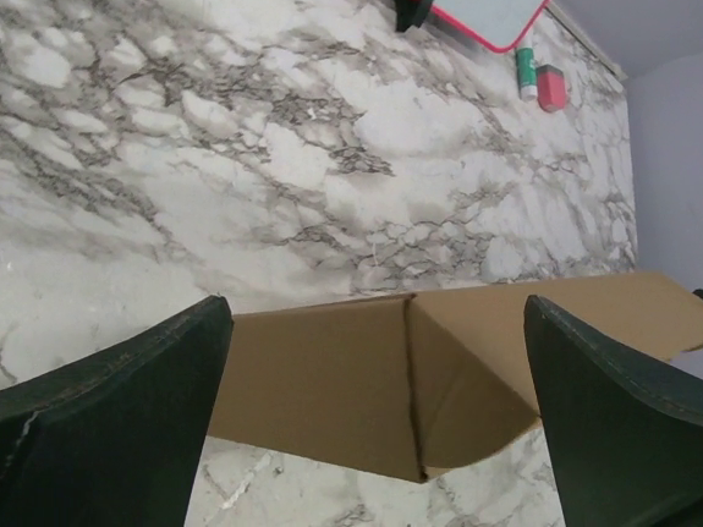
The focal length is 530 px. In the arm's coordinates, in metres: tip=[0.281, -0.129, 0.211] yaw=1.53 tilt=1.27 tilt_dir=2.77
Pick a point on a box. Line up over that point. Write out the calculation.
Box: pixel (375, 385)
Where the gripper would land: (119, 339)
Offset right in the image ≈ 0.032 m
Offset up in the image ≈ -0.023 m
Image right, in the arm's axes = (cos(yaw), sin(yaw)) = (cos(1.53), sin(1.53)) = (0.041, 0.999)
Image up, in the arm's axes = (-sin(yaw), cos(yaw)) = (-0.999, 0.041)
Move = offset right * image right + offset up * image up = 0.032 * (0.041, 0.999) + (-0.023) * (-0.999, 0.041) = (0.024, 0.031) m
New position = tip + move = (0.281, -0.129) + (0.024, 0.031) = (0.305, -0.098) m
Distance to move = sqrt(0.024^2 + 0.031^2) = 0.039 m
Lined up already (within 0.02 m)? 0.039 >= 0.02, so no
